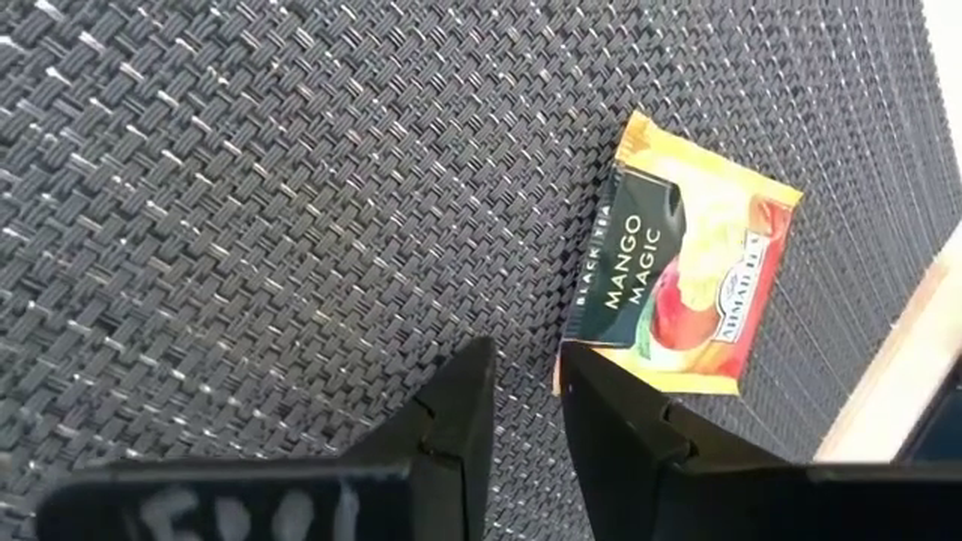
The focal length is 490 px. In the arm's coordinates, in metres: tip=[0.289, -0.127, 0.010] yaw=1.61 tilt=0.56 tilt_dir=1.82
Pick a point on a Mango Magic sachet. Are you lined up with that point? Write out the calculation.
Mango Magic sachet: pixel (684, 263)
Going straight down, the gripper lands at: (505, 345)
Offset right in the image ~ 0.051 m
Offset up in the image ~ 0.016 m
Image right, in the arm's axes = (cos(yaw), sin(yaw)) = (cos(1.61), sin(1.61)) = (-0.039, 0.999)
Image up, in the arm's axes = (-sin(yaw), cos(yaw)) = (-0.999, -0.039)
Move = offset right * image right + offset up * image up = 0.051 * (-0.039, 0.999) + 0.016 * (-0.999, -0.039) = (-0.018, 0.050) m
New position = tip + move = (0.289, -0.127) + (-0.018, 0.050) = (0.271, -0.077) m
Length of the move = sqrt((-0.018)**2 + 0.050**2) = 0.053 m
Lined up (within 0.02 m)? 0.053 >= 0.02, so no
